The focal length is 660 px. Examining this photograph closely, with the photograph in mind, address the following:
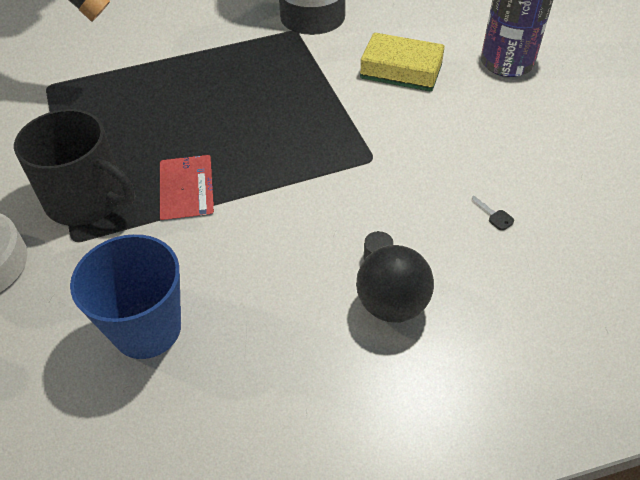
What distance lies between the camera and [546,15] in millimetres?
739

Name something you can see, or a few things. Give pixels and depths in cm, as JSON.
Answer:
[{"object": "mug", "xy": [77, 180], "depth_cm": 61.3}, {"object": "sponge", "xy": [402, 61], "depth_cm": 77.3}]

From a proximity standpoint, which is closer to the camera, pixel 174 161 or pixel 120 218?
pixel 120 218

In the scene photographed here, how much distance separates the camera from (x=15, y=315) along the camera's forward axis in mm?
592

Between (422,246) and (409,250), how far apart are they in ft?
0.28

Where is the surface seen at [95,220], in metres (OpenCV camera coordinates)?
(-0.224, -0.019, 0.657)

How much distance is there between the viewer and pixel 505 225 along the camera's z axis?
645 mm

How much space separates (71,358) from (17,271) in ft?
0.36

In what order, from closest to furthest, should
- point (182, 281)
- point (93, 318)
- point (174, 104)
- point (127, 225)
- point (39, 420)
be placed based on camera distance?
point (93, 318) < point (39, 420) < point (182, 281) < point (127, 225) < point (174, 104)

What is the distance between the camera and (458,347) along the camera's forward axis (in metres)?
0.56

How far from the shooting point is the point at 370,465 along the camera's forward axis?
0.50 m

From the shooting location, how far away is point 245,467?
1.645 ft

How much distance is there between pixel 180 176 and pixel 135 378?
0.767 feet

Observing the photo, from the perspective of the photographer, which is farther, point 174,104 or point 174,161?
point 174,104

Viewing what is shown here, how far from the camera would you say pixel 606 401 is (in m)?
0.53

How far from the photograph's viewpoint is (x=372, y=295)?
54.3 centimetres

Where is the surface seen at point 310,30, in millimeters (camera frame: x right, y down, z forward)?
(-12, -273, 856)

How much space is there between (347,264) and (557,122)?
1.030ft
